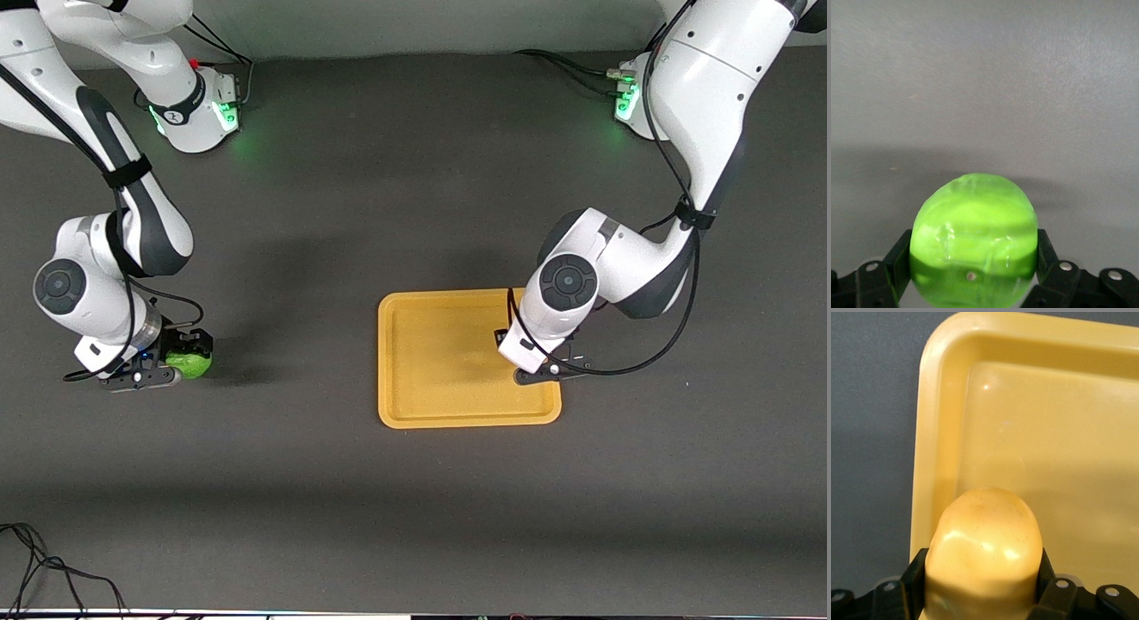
1. So how far away from us is the spot at pixel (1014,449) in this picture? Answer in a sentence.
Seen from the camera, the spot at pixel (1014,449) lies at a depth of 0.195 m.
2. I want to know how far the potato at (985,544) is from the camera. Answer in a sentence.
The potato at (985,544) appears at a camera distance of 0.121 m.
3. If you stretched a string from the spot at pixel (1014,449) straight to the potato at (985,544), how long would it be? Answer in a sentence.
The Euclidean distance from the spot at pixel (1014,449) to the potato at (985,544) measures 0.090 m.
4. Distance of the spot at pixel (941,435) from the lens? Tell me briefly.
The spot at pixel (941,435) sits 0.175 m from the camera.
5. Compare the depth of the spot at pixel (896,394) and the spot at pixel (1047,336). Which is farther? Answer in a sentence.
Comparing the spot at pixel (896,394) with the spot at pixel (1047,336), the object at greater depth is the spot at pixel (896,394).
